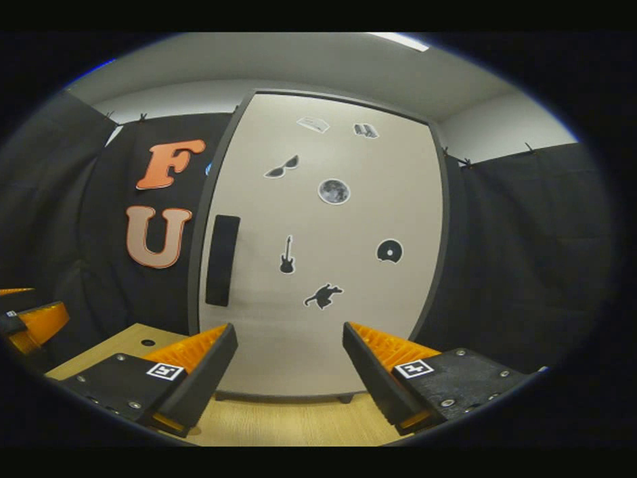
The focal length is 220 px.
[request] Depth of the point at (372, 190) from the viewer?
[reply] 276 mm.
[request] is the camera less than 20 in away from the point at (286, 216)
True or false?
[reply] True.
